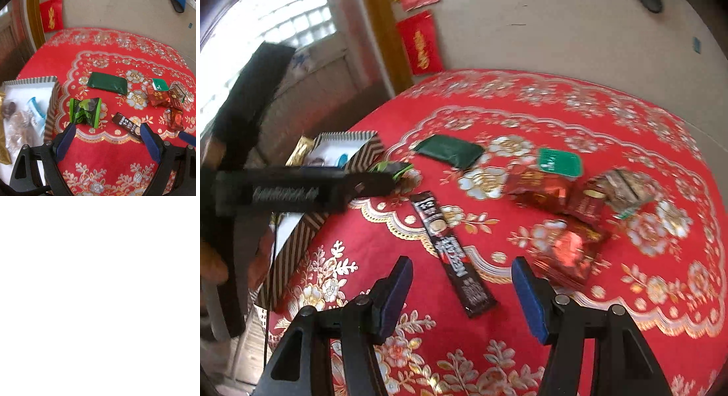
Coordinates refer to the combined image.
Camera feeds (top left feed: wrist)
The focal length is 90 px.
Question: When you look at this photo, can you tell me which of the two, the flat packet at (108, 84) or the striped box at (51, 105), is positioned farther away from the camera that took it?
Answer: the flat packet

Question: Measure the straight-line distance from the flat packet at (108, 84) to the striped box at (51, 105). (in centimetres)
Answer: 13.3 centimetres

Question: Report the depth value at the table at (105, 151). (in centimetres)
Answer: 15.4 centimetres

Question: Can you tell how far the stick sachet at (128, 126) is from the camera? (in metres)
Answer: 0.172 metres

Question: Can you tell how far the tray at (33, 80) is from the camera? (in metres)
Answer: 0.168 metres

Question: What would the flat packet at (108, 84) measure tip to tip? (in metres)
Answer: 0.096 metres

